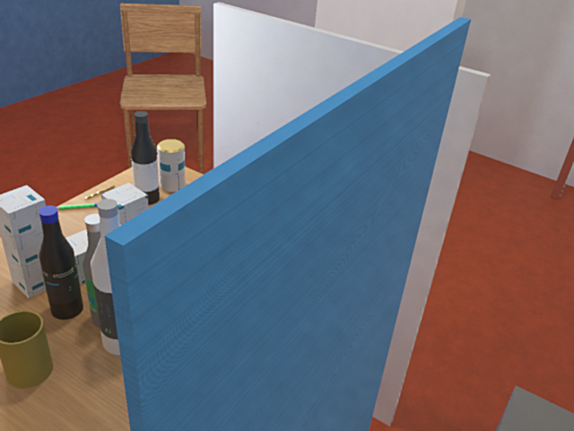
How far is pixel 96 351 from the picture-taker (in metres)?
1.049

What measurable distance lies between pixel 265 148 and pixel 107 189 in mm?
994

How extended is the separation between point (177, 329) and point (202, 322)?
4.2cm

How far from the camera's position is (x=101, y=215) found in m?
0.902

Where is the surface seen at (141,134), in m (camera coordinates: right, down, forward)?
(-0.336, -0.187, 1.343)

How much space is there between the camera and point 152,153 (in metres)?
1.368

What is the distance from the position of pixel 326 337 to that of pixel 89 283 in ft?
1.415

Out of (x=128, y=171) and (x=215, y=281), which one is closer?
(x=215, y=281)

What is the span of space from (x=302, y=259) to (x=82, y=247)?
592 millimetres

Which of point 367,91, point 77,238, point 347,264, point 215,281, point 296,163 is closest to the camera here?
point 215,281

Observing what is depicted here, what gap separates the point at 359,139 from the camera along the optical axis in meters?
0.776

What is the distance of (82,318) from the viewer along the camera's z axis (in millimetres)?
1113

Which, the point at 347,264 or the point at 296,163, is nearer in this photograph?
the point at 296,163

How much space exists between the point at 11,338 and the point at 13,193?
0.270 metres

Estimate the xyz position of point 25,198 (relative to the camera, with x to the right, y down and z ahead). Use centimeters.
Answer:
(-48.0, -3.0, 107.0)

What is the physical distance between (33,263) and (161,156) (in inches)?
17.08

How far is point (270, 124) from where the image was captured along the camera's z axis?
1726 mm

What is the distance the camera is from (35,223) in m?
1.080

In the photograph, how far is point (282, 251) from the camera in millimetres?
695

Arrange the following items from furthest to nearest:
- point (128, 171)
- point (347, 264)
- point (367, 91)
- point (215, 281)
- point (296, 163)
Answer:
point (128, 171) → point (347, 264) → point (367, 91) → point (296, 163) → point (215, 281)

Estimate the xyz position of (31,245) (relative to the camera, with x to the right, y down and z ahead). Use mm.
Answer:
(-480, 57, 1096)

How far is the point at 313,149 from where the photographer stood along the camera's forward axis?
0.665 metres

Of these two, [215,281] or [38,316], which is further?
[38,316]
